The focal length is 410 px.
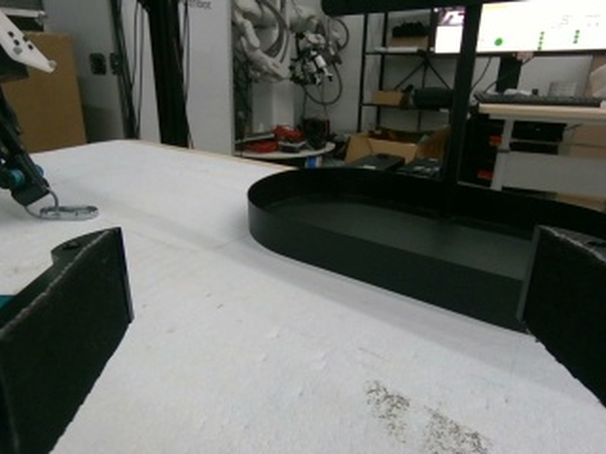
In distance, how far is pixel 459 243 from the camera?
0.33 m

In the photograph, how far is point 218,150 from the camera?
9.237ft

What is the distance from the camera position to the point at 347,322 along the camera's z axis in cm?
22.7

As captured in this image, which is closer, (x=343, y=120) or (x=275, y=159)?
(x=275, y=159)

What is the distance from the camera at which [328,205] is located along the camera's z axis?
1.325 ft

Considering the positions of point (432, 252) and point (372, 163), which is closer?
point (432, 252)

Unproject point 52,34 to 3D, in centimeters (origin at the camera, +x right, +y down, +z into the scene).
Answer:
(-115.6, -88.7, 181.6)

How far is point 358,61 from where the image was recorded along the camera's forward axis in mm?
3554

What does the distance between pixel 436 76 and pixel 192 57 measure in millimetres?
1899

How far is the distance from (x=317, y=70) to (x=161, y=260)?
9.821 feet

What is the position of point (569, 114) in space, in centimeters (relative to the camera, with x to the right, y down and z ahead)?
(76.9, -32.7, 122.9)

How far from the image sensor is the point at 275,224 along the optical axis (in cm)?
29.5

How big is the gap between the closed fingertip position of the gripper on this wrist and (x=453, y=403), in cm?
11.0

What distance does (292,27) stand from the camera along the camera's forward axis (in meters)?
3.06

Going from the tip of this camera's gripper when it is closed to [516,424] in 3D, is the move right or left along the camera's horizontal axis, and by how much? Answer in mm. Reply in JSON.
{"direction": "right", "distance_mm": 82}

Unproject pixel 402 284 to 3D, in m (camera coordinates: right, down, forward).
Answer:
(0.060, 0.035, 0.251)

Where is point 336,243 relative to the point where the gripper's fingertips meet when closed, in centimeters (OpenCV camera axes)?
(1.9, 0.2, 15.5)

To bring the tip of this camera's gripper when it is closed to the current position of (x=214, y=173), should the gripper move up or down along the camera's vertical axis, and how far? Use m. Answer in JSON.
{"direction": "up", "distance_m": 0.077}

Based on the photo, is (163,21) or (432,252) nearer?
(432,252)

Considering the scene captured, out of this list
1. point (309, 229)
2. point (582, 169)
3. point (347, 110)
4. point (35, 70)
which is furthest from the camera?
point (347, 110)

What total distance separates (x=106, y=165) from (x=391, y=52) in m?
3.13

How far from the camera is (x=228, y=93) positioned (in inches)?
107.40

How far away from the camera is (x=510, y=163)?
5.639 feet

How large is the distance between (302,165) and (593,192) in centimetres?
189.3

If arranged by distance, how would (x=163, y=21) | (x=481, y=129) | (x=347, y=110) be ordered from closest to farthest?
(x=163, y=21) → (x=481, y=129) → (x=347, y=110)

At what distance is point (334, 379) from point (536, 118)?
1.33 m

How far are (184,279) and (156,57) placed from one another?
133.7 centimetres
